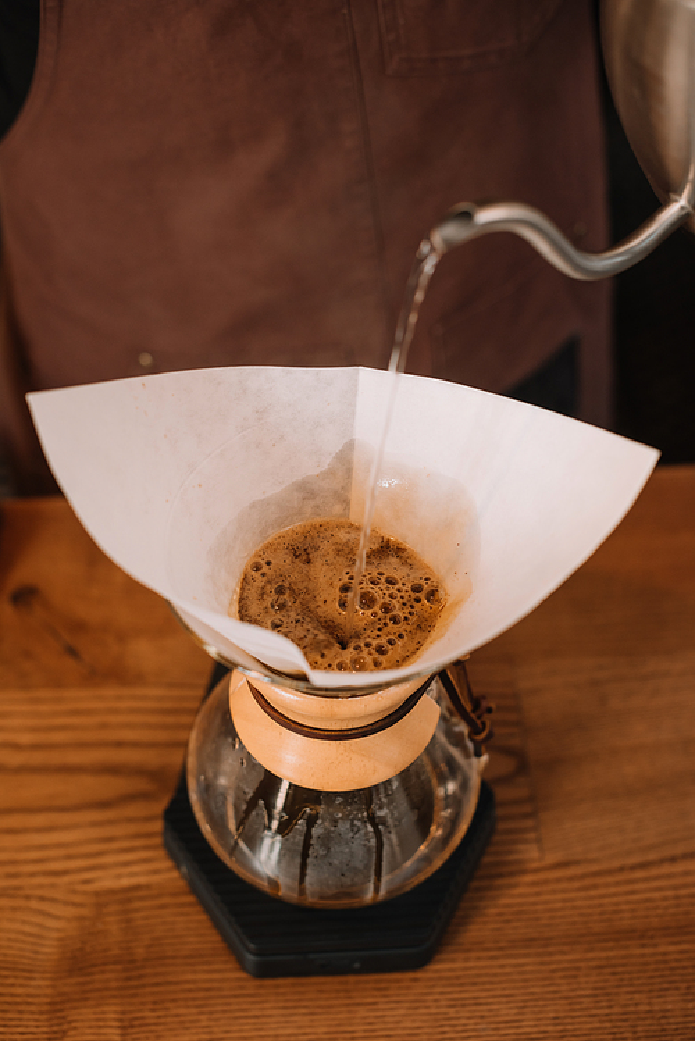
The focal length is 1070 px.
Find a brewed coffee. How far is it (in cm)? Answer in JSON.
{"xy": [325, 588], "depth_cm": 42.4}
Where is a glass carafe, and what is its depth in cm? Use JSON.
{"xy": [305, 795], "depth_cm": 42.4}
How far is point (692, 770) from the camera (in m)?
0.534
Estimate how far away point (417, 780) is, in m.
0.439
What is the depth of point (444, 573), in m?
0.416
